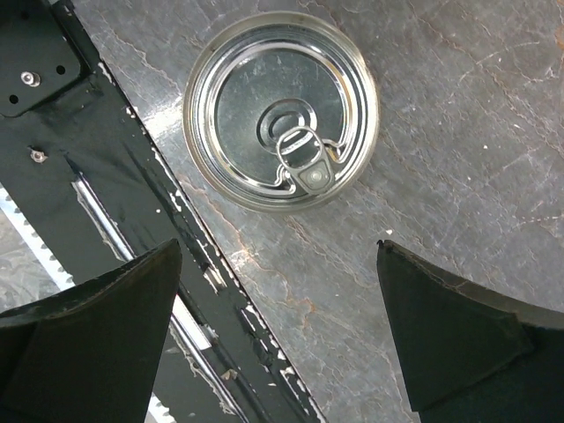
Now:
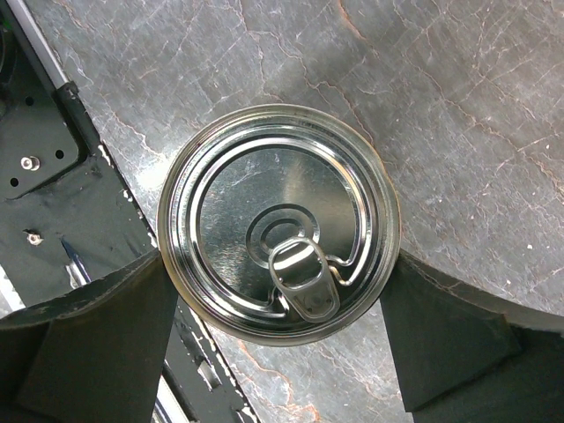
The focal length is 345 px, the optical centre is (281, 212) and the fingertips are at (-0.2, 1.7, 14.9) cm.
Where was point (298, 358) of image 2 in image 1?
[294, 256]
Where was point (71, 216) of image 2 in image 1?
[74, 133]
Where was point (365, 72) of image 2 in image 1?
out of view
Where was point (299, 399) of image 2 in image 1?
[296, 294]
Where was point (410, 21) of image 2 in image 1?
out of view
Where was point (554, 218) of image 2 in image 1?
[504, 121]
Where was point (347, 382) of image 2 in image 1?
[338, 274]
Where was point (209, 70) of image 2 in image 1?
out of view
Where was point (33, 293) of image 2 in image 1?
[38, 212]
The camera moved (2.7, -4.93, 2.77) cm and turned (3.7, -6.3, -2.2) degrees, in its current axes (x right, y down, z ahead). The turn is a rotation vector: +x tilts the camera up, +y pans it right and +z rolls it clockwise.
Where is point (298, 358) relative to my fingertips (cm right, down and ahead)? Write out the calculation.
In image 1: (294, 256)
Lens distortion: small
With the camera's turn undone = (294, 256) rotated by (-3.7, 6.3, 2.2) degrees = (330, 281)
Shift in y = 281 - 358 = -77 px
Pixels from centre = 281 - 212 = 69 px
Depth = (focal length · move down - pixels from centre · move ahead) / shift = (345 · (-4.93) - 69 · 2.77) / (-77) = (-1700.85 - 191.13) / (-77) = -1891.98 / (-77) = 24.6 cm
Right of the camera = (x - centre x) · depth / focal length = (298 - 281) · 24.6 / 345 = 1.2 cm
Down from the camera = (y - centre y) · depth / focal length = (358 - 212) · 24.6 / 345 = 10.4 cm
From the fingertips = (right, down, depth) - fingertips = (1.2, 10.4, 24.6) - (-0.2, 1.7, 14.9) = (1.4, 8.7, 9.7) cm
Between the fingers? no
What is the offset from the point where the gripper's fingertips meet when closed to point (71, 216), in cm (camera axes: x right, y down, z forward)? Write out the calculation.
In image 1: (74, 133)
Lens distortion: small
With the camera's turn undone = (74, 133) rotated by (-3.7, 6.3, 2.2) degrees = (127, 153)
Shift in y = 153 - 216 = -63 px
Pixels from centre = 153 - 212 = -59 px
Depth = (focal length · move down - pixels from centre · move ahead) / shift = (345 · (-4.93) - (-59) · 2.77) / (-63) = (-1700.85 - (-163.43)) / (-63) = -1537.42 / (-63) = 24.4 cm
Right of the camera = (x - centre x) · depth / focal length = (71 - 281) · 24.4 / 345 = -14.9 cm
Down from the camera = (y - centre y) · depth / focal length = (216 - 212) · 24.4 / 345 = 0.3 cm
From the fingertips = (right, down, depth) - fingertips = (-14.9, 0.3, 24.4) - (-0.2, 1.7, 14.9) = (-14.7, -1.4, 9.5) cm
Between the fingers? no
